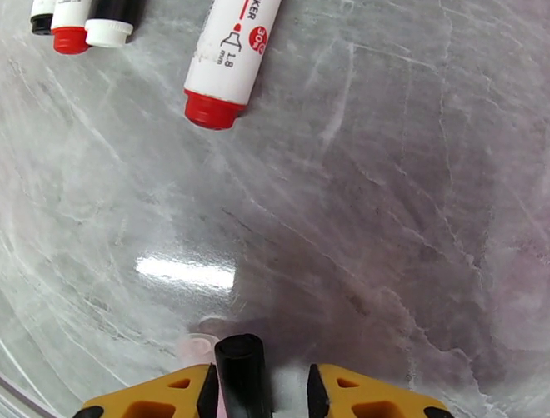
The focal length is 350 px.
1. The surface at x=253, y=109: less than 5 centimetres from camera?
no
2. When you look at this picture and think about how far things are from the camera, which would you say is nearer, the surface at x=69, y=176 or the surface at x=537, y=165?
surface at x=537, y=165
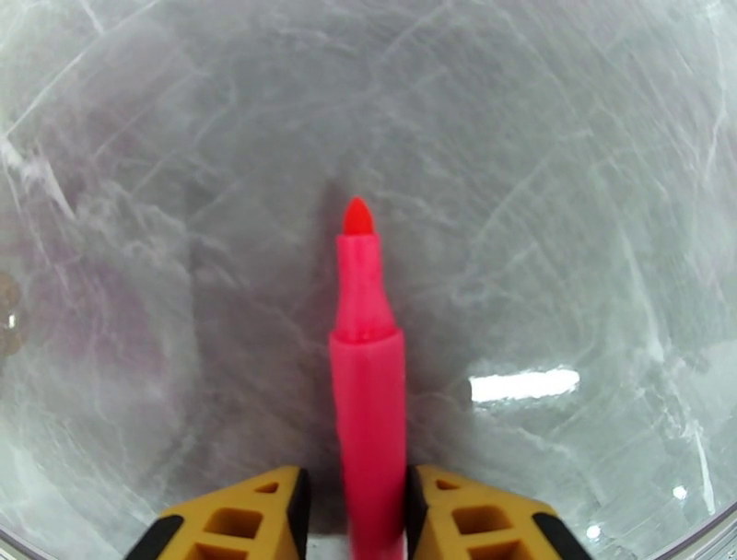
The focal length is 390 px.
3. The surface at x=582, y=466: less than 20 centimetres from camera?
yes
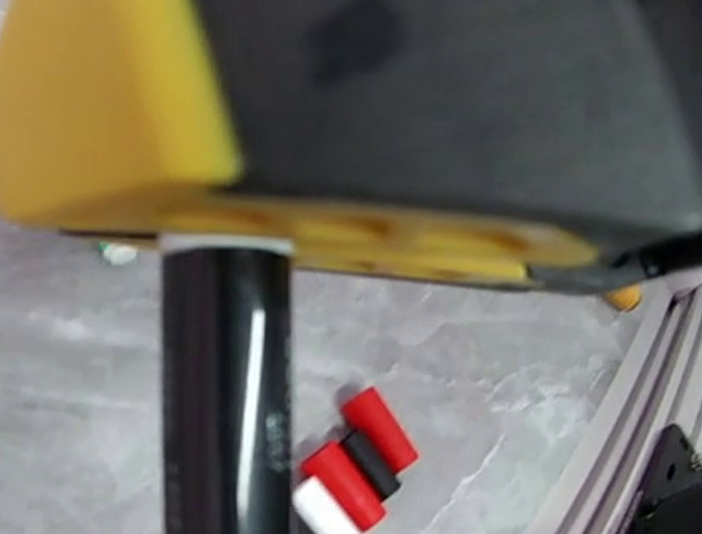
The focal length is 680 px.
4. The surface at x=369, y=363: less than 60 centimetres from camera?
yes
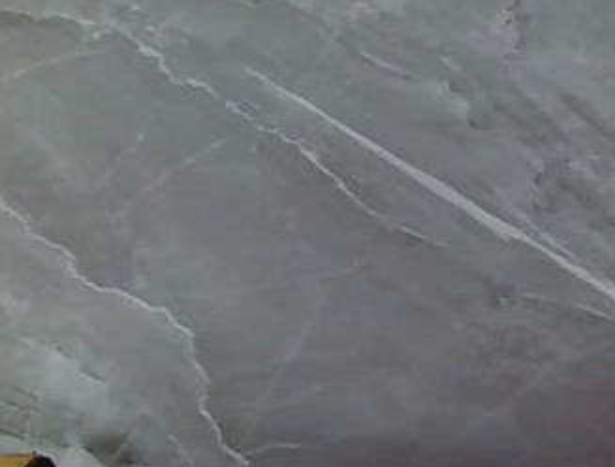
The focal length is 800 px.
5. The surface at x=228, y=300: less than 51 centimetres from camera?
yes
